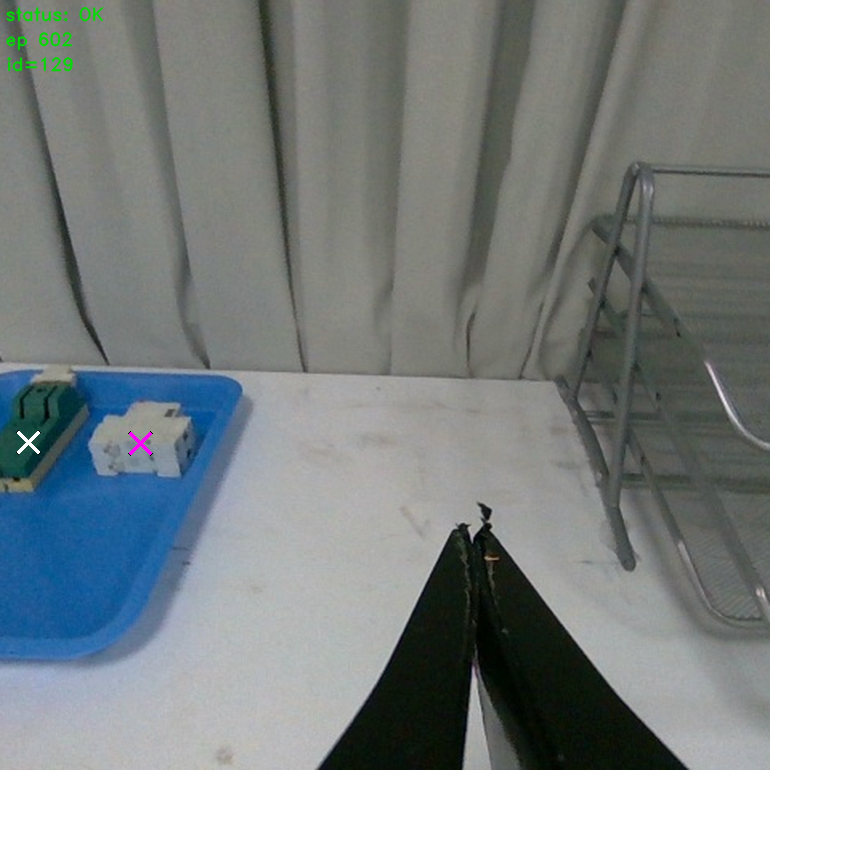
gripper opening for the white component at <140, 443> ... 8 cm
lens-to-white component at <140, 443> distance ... 54 cm
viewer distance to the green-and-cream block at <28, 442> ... 55 cm
